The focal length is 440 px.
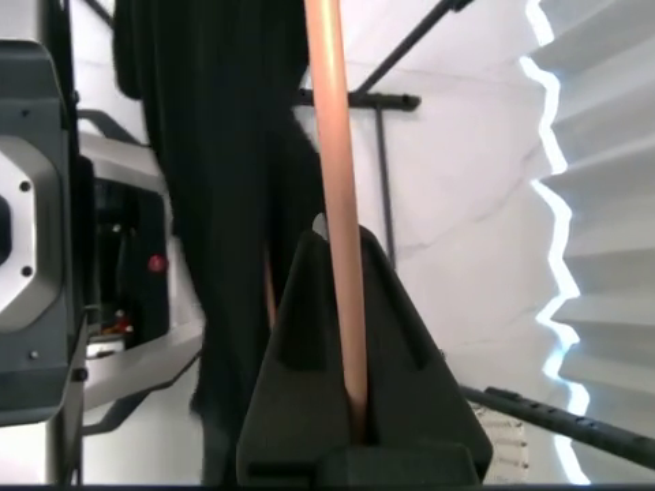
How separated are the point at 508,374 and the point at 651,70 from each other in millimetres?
856

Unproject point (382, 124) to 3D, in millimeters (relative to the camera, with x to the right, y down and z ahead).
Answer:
(152, -336, 1250)

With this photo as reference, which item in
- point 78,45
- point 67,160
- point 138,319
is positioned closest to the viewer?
point 67,160

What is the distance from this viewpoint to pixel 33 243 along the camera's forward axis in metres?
0.306

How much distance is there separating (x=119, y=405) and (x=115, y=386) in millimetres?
44

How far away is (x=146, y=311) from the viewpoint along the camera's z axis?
31.93 inches

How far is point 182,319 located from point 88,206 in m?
0.466

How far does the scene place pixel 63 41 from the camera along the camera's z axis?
33.9cm

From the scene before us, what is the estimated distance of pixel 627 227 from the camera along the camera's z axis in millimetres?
1179

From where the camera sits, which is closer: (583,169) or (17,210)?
(17,210)

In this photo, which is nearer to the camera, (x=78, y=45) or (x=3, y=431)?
(x=3, y=431)

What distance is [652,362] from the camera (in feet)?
3.602

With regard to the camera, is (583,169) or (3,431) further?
(583,169)

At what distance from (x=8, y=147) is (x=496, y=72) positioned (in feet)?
4.525

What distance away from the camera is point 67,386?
31.8cm

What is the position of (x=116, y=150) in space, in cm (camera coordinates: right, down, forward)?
(-40.0, -18.0, 81.3)

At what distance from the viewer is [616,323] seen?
3.791ft

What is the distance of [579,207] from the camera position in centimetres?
132.0

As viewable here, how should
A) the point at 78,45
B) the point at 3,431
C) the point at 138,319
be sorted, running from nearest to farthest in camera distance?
the point at 3,431
the point at 138,319
the point at 78,45

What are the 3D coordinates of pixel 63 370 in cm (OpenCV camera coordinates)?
(-20.0, 9.5, 32.1)

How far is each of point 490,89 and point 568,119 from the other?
0.239m

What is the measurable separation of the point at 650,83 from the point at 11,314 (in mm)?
1376

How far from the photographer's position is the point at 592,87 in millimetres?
1279
